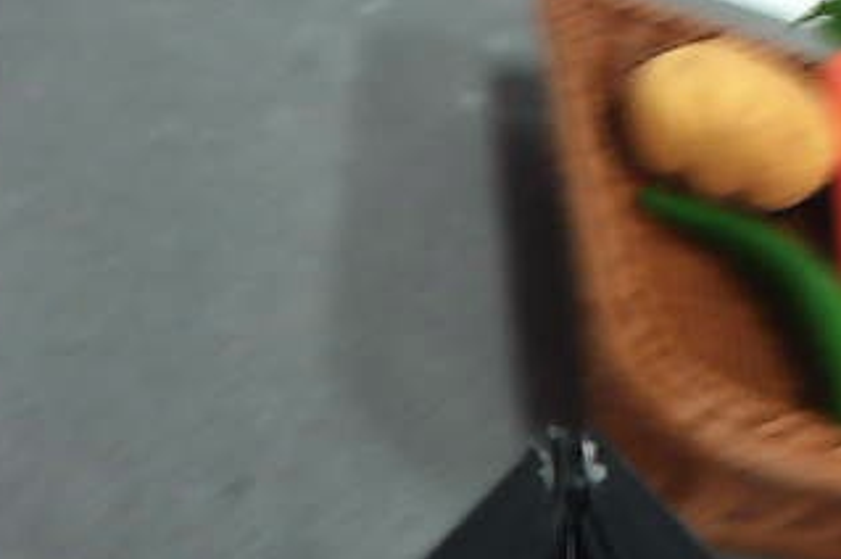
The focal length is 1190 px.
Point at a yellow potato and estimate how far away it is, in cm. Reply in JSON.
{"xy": [723, 117], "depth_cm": 47.6}
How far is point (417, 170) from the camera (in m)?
0.46
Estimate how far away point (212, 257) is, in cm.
36.8
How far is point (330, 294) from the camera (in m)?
0.38
